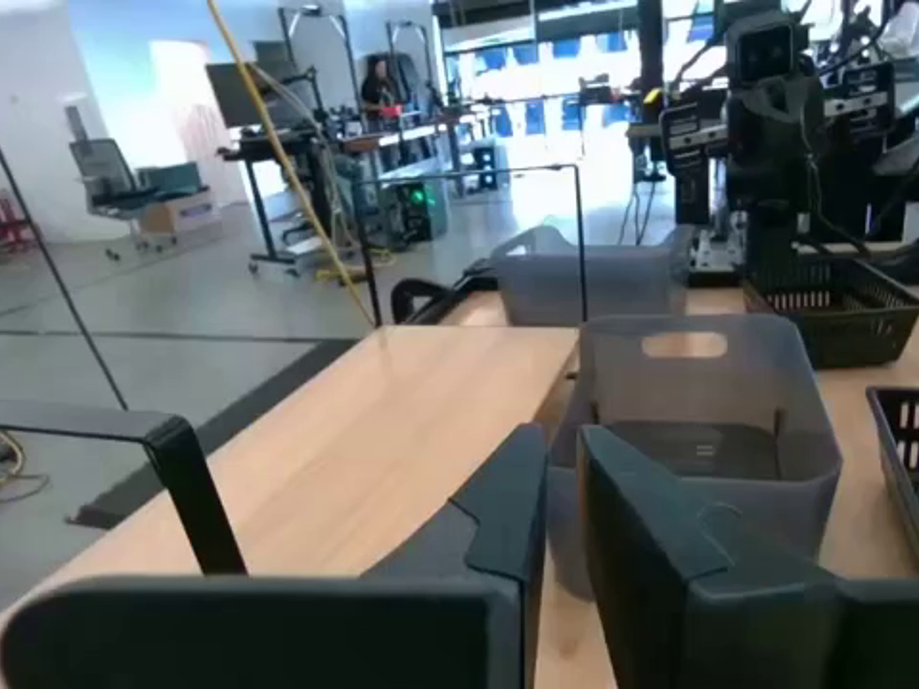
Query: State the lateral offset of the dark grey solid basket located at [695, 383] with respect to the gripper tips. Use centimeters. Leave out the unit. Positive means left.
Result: -12.7
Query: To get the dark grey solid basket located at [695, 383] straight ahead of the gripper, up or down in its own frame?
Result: down
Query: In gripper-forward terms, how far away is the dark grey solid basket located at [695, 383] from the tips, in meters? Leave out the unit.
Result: 0.313
